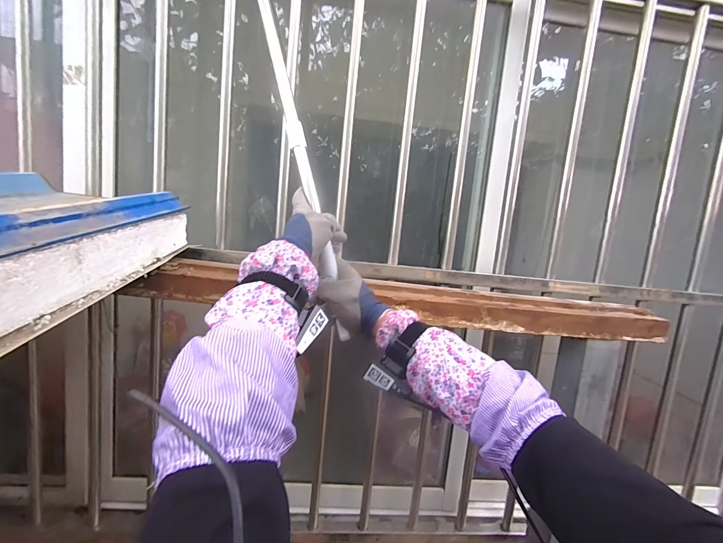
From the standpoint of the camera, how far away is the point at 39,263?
0.317 metres

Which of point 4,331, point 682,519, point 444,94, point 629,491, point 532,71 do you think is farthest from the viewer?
point 444,94

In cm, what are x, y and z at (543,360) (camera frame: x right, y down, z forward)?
(42.7, 20.9, 72.6)

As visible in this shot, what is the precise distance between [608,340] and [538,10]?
0.698 m

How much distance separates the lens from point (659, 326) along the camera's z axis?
0.628 metres

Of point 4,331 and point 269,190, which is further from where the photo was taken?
point 269,190

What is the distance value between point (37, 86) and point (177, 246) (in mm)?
455

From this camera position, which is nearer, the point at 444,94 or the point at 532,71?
the point at 532,71

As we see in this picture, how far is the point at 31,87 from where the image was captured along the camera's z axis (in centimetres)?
61.9

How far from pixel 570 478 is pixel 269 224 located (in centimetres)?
67.1

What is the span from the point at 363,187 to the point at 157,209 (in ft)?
1.420

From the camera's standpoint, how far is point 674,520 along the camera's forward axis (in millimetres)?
228

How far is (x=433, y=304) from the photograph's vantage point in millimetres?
556

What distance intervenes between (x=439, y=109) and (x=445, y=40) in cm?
14.4

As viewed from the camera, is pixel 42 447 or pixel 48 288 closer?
pixel 48 288

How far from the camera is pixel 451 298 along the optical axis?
581 mm

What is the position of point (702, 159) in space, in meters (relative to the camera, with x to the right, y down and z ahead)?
(0.834, -0.275, 0.755)

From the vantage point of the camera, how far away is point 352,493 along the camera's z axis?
2.626ft

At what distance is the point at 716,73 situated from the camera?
0.754 metres

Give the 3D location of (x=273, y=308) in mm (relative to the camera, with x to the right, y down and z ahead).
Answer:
(-88, 37, 307)

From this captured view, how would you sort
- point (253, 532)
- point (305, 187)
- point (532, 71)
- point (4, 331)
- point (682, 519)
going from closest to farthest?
point (253, 532) → point (682, 519) → point (4, 331) → point (305, 187) → point (532, 71)

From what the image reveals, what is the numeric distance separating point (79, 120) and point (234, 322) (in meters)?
0.766

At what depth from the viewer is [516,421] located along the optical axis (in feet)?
1.060
